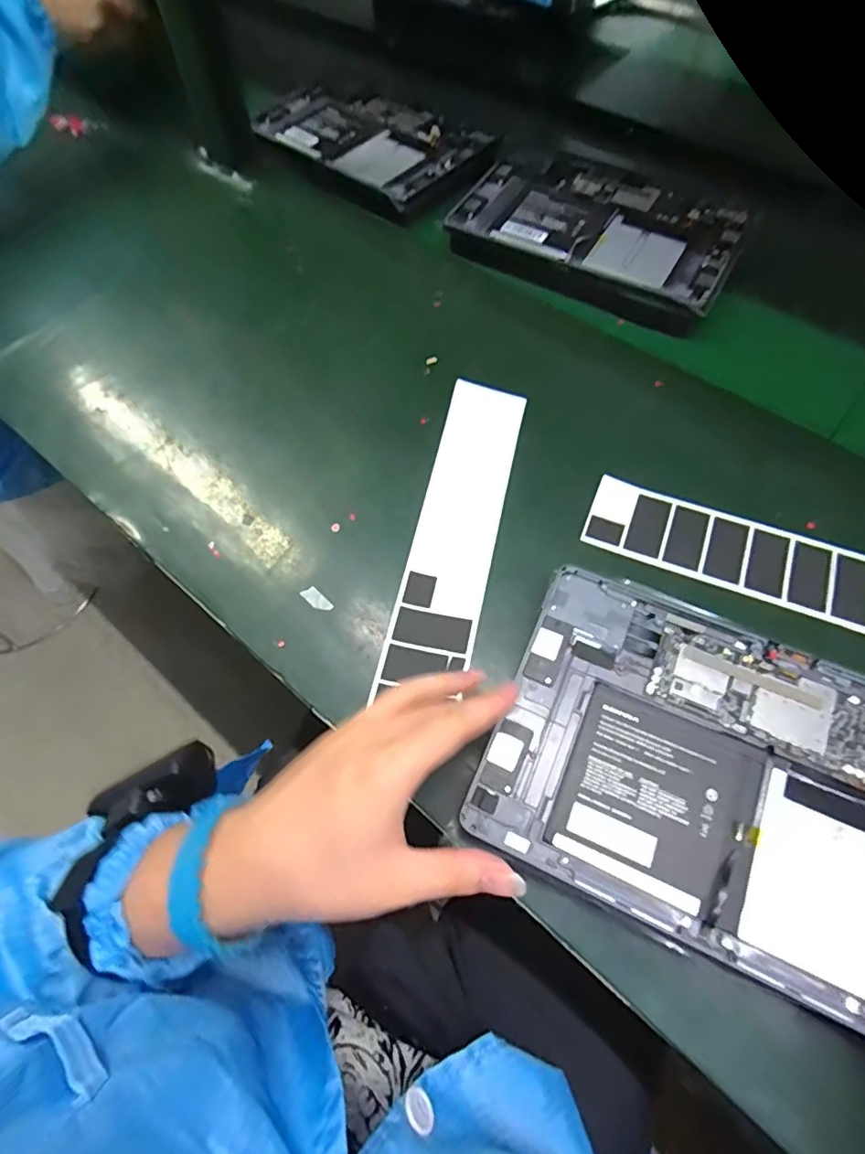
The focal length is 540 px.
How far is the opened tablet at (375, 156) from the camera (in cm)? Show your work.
Opposite edges: (263, 111), (465, 187)
Physical size ≈ 24.0 cm
Size in pixels = √((465 − 263)² + (187 − 111)²) = 216 px
Distance = focal length × physical size / size in pixels = 540 × 24.0 / 216 = 60.0 cm
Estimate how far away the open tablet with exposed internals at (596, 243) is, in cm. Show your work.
Opposite edges: (474, 186), (726, 279)
Physical size ≈ 25.8 cm
Size in pixels = √((726 − 474)² + (279 − 186)²) = 269 px
Distance = focal length × physical size / size in pixels = 540 × 25.8 / 269 = 51.8 cm
